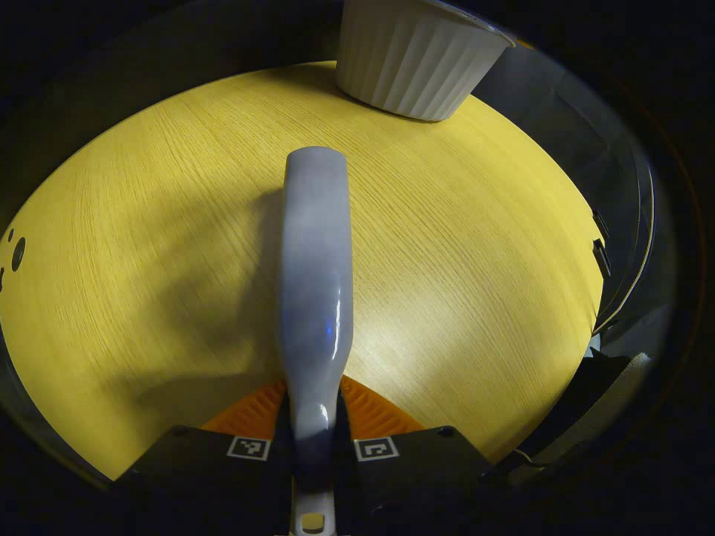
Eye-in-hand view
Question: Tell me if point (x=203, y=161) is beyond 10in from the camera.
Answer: no

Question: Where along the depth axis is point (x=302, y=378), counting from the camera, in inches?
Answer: 3.5

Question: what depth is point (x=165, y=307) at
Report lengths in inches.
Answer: 4.8

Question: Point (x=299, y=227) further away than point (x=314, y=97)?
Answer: no

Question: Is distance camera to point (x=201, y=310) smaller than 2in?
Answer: no

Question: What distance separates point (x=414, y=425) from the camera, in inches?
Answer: 3.2

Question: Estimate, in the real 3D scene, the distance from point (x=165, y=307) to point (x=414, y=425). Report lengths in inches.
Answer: 6.6

